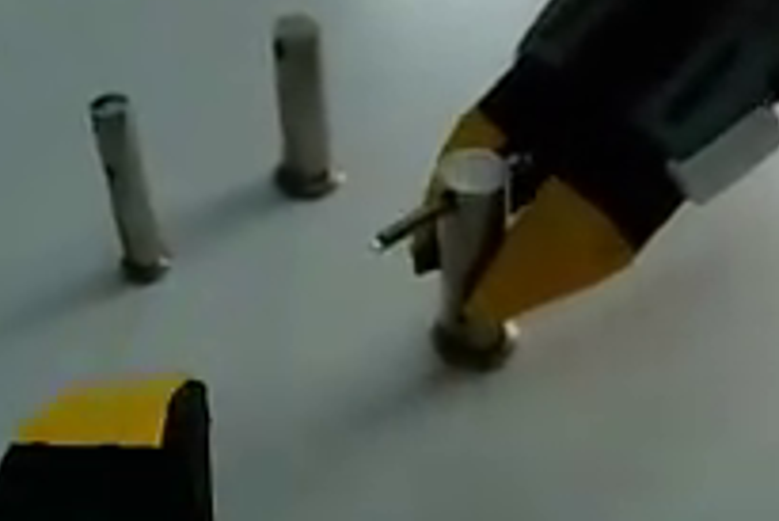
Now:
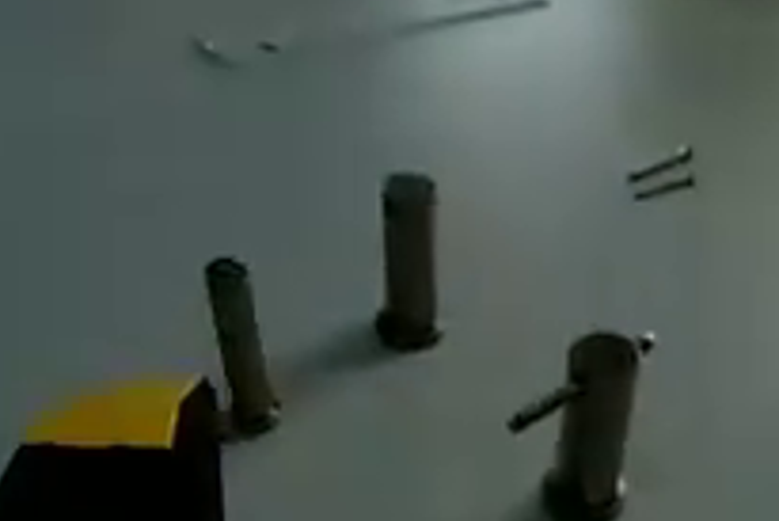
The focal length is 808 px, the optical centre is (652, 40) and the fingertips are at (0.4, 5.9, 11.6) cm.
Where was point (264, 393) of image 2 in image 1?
[154, 243]
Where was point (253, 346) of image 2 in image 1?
[140, 190]
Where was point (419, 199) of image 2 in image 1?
[306, 39]
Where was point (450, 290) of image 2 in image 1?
[345, 140]
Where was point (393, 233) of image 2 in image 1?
[284, 79]
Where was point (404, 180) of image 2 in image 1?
[292, 21]
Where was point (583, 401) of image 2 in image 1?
[462, 234]
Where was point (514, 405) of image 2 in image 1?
[384, 224]
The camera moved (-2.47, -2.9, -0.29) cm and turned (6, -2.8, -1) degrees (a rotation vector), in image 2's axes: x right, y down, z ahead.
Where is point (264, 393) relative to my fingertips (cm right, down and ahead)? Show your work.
Same point in image 1: (154, 243)
Lens distortion: too large to triangulate
Estimated depth ≈ 21.9 cm
Right of the camera ≈ -12.4 cm
Down from the camera ≈ 11.3 cm
Offset = (right, down, depth) - fingertips = (-12.4, 11.3, 21.9) - (0.4, 5.9, 11.6) = (-12.8, 5.4, 10.3) cm
Is that point where the fingertips would close? no
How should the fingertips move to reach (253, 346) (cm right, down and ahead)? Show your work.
Same point in image 1: (140, 190)
Lens distortion: too large to triangulate
Estimated depth ≈ 21.1 cm
Right of the camera ≈ -12.1 cm
Down from the camera ≈ 9.3 cm
Offset = (right, down, depth) - fingertips = (-12.1, 9.3, 21.1) - (0.4, 5.9, 11.6) = (-12.5, 3.4, 9.5) cm
Is that point where the fingertips would close? no
